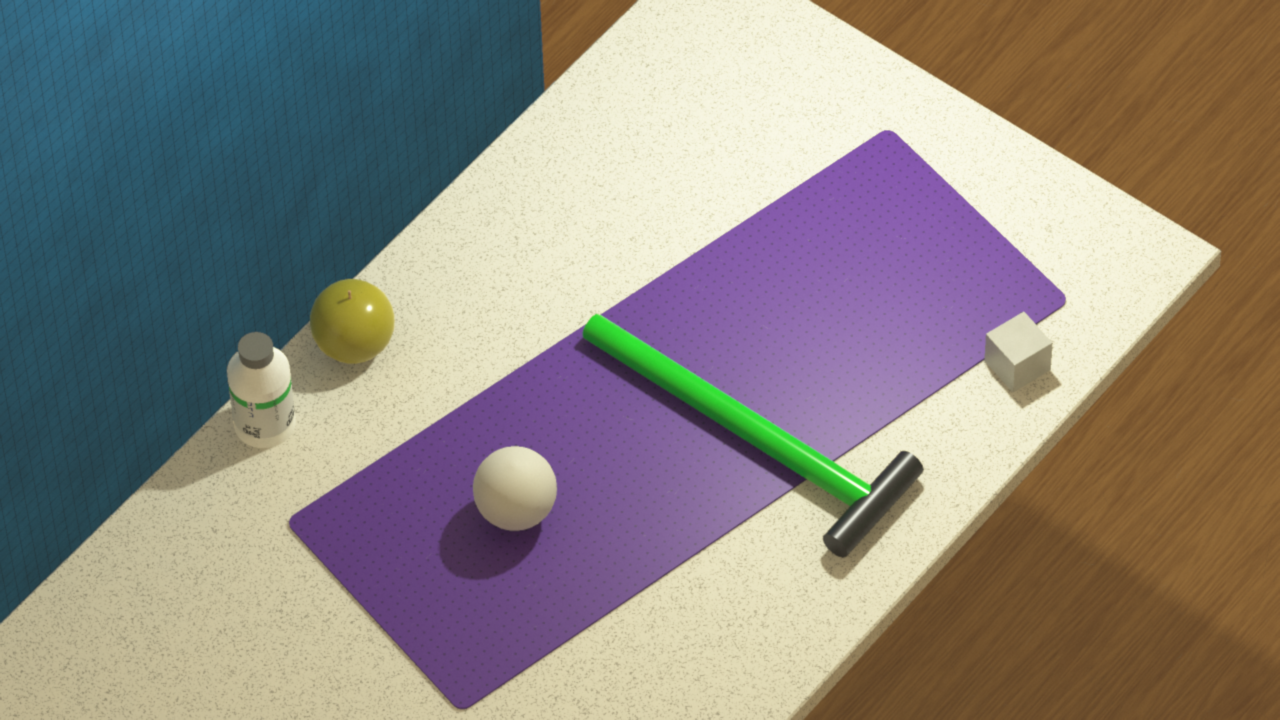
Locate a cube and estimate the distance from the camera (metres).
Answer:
[1018, 352], 4.977 metres

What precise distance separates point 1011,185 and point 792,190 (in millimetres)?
197

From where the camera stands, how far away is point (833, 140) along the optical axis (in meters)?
5.168

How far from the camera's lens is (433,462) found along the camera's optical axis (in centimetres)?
496.7

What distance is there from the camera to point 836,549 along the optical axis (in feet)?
16.062

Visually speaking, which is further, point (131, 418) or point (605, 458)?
point (131, 418)

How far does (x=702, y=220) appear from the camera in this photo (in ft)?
16.790

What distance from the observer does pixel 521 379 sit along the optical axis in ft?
16.458

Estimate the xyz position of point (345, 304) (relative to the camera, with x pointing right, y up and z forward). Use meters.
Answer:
(-0.257, 0.048, 4.986)

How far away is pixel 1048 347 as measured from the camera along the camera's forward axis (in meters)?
4.983

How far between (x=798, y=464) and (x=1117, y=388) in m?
1.158

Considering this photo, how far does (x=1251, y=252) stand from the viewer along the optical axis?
20.119ft

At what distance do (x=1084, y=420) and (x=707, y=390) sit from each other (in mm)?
1112

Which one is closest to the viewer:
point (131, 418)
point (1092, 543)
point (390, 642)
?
point (390, 642)

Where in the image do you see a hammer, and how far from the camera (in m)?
(768, 437), 4.947 m

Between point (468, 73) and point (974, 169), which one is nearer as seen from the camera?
point (974, 169)

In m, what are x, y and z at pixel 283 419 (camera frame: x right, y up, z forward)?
(-0.310, -0.052, 4.960)

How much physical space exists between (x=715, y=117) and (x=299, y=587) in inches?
24.43

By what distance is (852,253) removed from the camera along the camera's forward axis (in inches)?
200.39
